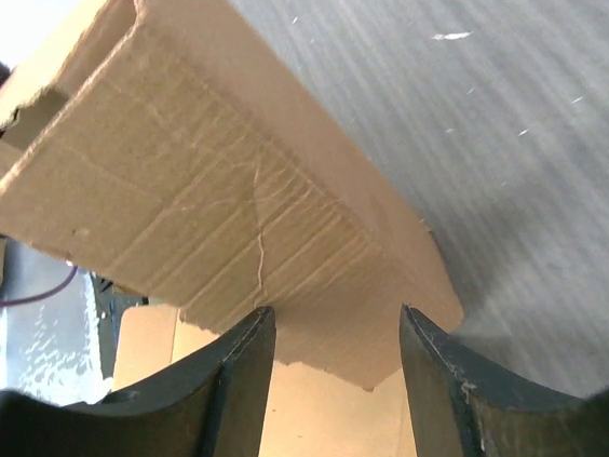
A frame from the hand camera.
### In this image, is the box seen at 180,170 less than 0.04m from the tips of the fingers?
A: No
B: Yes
A

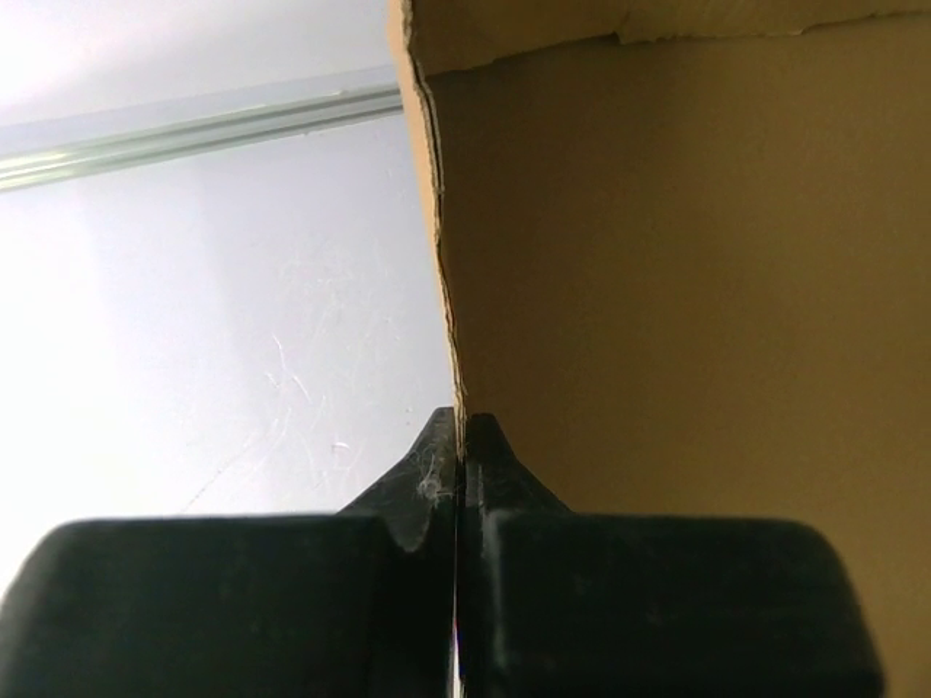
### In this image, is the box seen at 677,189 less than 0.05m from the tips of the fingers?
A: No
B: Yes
A

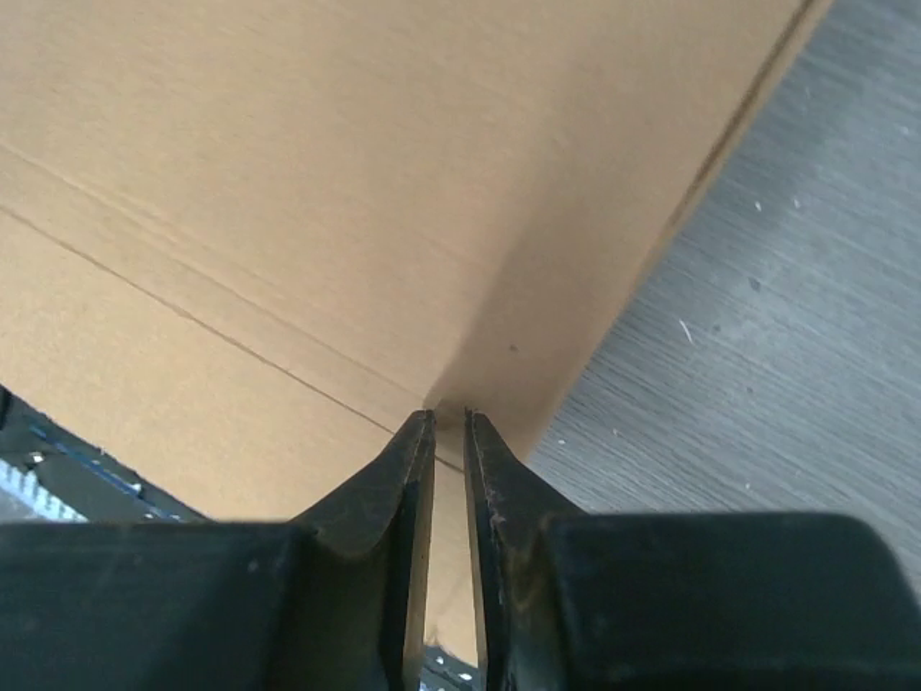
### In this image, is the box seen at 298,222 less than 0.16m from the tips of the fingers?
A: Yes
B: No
A

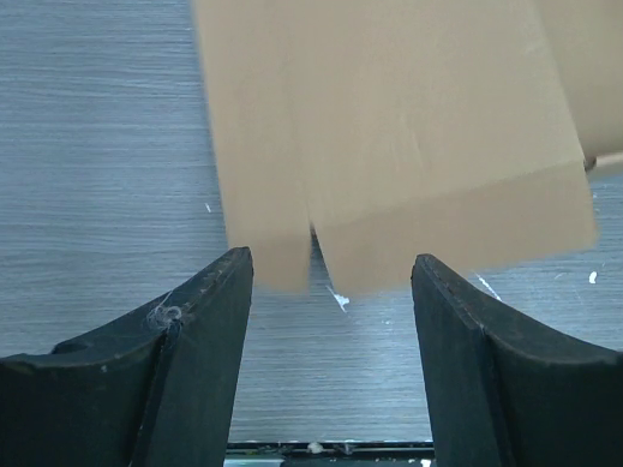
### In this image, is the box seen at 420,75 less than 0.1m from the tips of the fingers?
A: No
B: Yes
A

